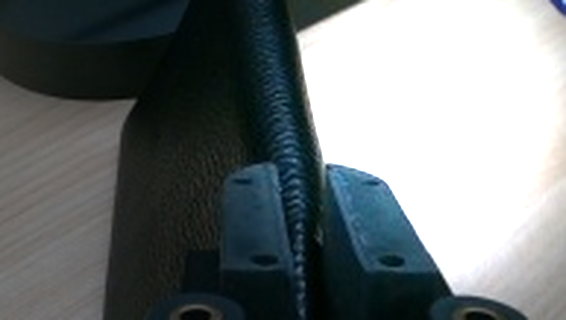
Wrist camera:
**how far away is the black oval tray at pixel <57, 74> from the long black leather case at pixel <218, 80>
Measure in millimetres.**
131

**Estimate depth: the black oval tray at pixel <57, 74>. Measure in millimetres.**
270

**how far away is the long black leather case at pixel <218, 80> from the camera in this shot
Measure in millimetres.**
168

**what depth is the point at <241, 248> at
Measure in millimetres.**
81

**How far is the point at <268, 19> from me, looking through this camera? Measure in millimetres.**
173

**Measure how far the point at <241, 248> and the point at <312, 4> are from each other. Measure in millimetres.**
249

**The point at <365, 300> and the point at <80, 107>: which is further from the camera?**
point at <80, 107>

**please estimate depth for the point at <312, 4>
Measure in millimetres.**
314

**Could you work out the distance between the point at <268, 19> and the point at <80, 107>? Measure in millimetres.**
134

